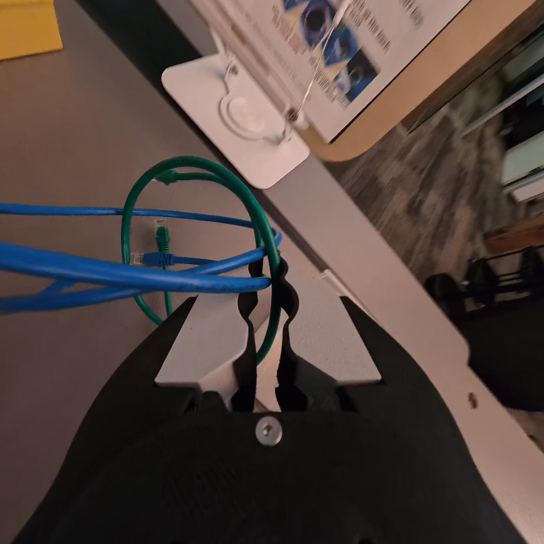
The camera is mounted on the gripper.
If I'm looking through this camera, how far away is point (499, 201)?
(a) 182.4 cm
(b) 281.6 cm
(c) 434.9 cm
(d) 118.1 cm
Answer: b
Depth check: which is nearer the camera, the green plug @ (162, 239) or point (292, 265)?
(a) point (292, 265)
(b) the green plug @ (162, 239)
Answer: a
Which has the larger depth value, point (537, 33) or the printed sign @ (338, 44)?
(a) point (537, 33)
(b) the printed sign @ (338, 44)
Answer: a
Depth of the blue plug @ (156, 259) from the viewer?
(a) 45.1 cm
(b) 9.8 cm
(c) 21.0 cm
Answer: c
